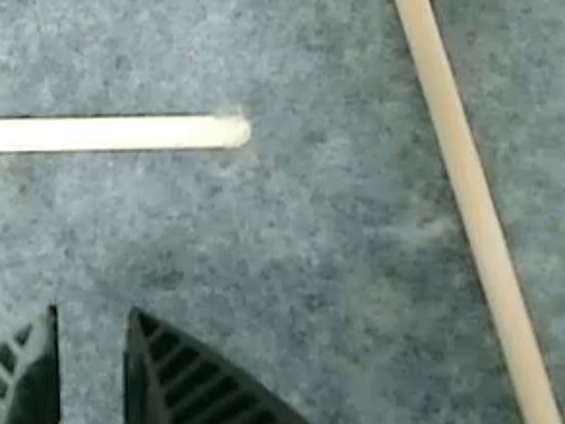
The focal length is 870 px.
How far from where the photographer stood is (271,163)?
0.610 feet

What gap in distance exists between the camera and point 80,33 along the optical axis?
179 mm

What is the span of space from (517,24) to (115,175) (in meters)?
0.09

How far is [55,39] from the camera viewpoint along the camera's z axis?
178mm

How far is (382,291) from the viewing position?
0.613 ft

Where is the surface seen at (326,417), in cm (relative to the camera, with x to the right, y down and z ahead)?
(0.9, 4.2, 18.5)

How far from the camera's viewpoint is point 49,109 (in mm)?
176

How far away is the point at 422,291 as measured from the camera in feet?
0.62

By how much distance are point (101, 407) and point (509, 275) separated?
8.9 cm

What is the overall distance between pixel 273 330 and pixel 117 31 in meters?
0.07

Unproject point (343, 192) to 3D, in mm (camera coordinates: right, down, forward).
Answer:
(12, -4, 185)

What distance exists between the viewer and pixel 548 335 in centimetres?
19.3

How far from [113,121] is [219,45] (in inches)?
1.09

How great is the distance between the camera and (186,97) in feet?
0.60

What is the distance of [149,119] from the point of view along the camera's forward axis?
7.15 inches

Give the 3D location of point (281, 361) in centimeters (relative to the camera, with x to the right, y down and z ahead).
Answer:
(0.0, 3.1, 18.4)
